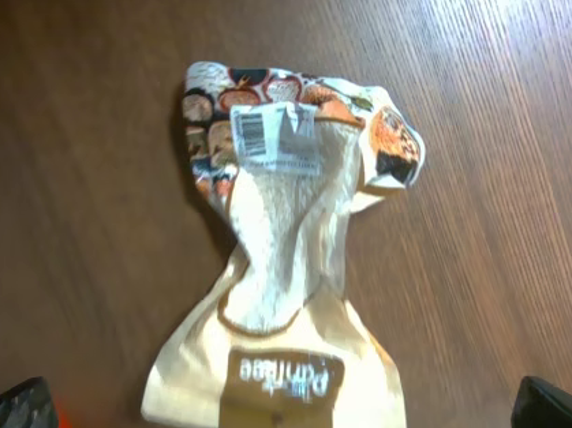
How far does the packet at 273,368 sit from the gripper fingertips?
164 mm
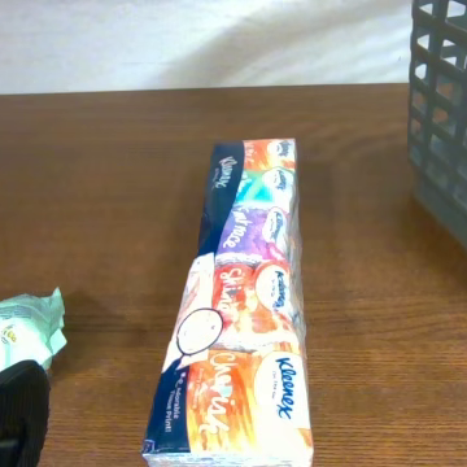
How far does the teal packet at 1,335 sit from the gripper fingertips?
217 mm
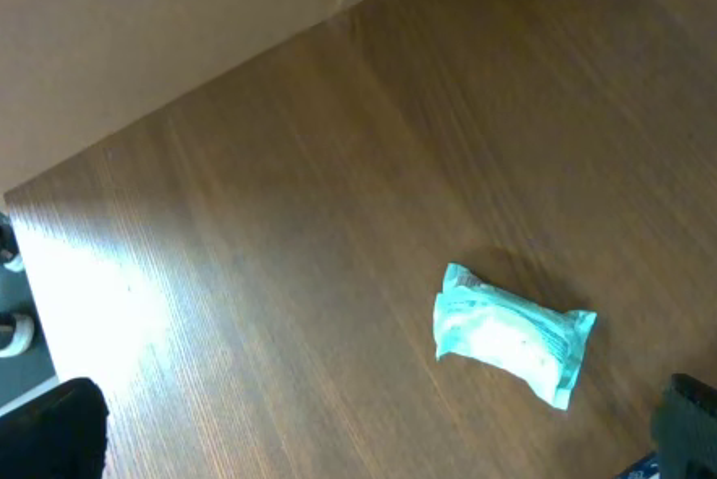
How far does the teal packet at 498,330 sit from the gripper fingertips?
307 mm
